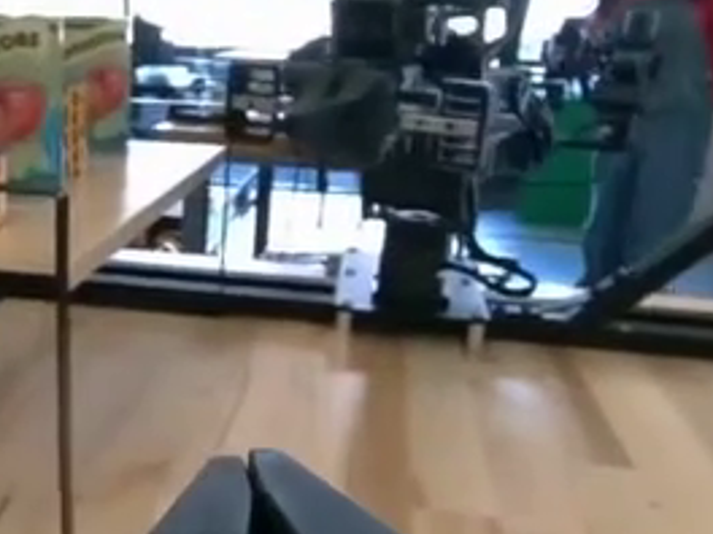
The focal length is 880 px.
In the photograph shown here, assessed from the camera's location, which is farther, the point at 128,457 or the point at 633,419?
the point at 633,419

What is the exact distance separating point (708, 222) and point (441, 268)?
0.198m

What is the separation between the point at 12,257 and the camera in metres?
0.346

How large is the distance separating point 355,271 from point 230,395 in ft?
0.886

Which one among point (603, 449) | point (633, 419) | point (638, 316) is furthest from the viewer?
point (638, 316)

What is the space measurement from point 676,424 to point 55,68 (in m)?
0.459

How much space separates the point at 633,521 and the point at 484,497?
0.076 m

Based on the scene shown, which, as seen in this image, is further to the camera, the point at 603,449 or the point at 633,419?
the point at 633,419

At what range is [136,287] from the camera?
75.1cm

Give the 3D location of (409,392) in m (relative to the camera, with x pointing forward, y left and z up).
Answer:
(0.630, -0.034, -0.088)

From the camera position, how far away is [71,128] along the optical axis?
52.8 cm

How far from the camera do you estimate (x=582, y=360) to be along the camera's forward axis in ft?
2.420

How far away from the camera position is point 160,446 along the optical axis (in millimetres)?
507

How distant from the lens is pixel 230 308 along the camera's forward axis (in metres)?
0.758

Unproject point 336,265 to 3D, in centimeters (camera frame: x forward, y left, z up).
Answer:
(86.3, 2.3, 0.1)

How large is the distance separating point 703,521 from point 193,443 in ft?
0.922

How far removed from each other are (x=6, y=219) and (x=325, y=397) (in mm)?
274

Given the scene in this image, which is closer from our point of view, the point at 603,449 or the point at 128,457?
the point at 128,457

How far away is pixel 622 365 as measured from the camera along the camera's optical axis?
0.733 meters

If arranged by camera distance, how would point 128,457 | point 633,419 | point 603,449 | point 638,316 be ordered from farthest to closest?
1. point 638,316
2. point 633,419
3. point 603,449
4. point 128,457

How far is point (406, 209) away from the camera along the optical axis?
0.738 m

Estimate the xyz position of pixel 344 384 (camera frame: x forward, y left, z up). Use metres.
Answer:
(0.633, 0.011, -0.084)

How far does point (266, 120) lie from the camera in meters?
0.637
